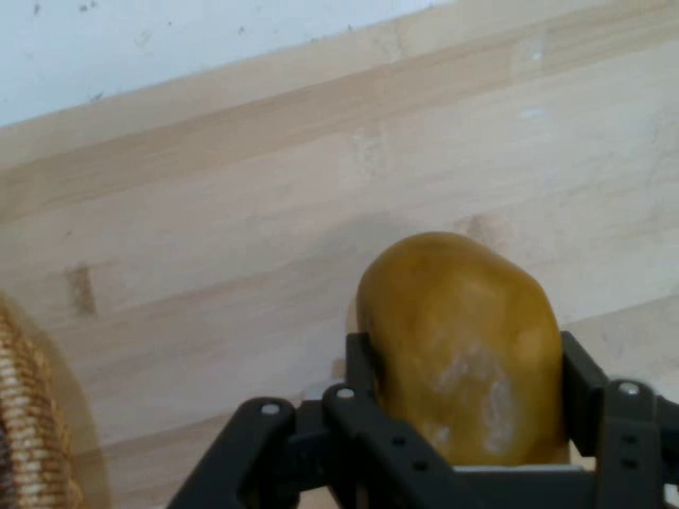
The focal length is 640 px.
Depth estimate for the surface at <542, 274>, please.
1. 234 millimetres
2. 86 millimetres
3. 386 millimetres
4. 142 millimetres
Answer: 1. 234 millimetres
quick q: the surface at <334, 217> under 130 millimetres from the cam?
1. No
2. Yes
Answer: 1. No
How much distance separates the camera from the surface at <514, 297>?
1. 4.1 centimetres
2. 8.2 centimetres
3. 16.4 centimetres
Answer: 3. 16.4 centimetres
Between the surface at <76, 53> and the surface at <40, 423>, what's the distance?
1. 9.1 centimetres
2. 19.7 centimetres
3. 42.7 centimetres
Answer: 2. 19.7 centimetres
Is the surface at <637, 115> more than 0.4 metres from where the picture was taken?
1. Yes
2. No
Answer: 2. No
